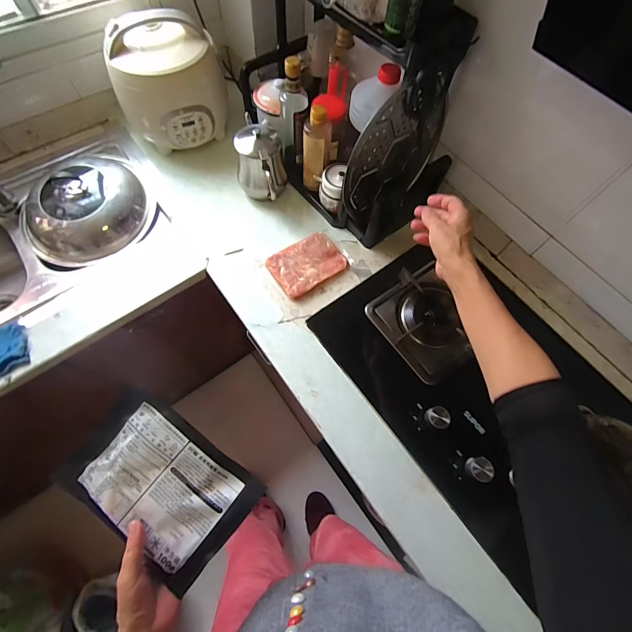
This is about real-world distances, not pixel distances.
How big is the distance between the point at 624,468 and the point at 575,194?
49.6 centimetres

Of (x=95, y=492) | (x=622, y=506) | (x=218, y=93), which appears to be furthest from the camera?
(x=218, y=93)

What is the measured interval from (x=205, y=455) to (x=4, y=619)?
958mm

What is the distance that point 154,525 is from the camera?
1.319 ft

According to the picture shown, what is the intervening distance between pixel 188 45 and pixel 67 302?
628mm

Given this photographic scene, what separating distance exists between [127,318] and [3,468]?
2.384 feet

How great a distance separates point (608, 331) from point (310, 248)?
2.087 ft

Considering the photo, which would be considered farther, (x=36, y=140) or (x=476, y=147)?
(x=36, y=140)

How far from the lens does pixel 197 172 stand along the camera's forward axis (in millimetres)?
872

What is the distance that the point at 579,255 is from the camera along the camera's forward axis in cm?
62.7

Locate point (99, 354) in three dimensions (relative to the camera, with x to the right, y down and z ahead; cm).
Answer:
(-66.7, 11.9, 102.1)

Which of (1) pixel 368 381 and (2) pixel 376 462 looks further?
(1) pixel 368 381

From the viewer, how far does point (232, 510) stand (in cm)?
41.2

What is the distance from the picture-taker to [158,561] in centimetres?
39.2

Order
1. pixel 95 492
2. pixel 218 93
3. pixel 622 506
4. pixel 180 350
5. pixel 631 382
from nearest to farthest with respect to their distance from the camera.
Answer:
pixel 95 492
pixel 622 506
pixel 631 382
pixel 218 93
pixel 180 350

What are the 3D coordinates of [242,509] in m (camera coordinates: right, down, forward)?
(-0.092, 0.241, 0.414)

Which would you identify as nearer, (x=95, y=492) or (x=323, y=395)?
(x=95, y=492)

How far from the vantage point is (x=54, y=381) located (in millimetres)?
938

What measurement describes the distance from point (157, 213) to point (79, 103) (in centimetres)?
38.7

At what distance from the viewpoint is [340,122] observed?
0.80 metres

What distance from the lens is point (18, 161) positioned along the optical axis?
2.719 ft

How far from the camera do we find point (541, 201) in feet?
2.10

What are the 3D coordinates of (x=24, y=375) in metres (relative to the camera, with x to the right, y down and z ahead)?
(-0.564, 0.114, 0.643)
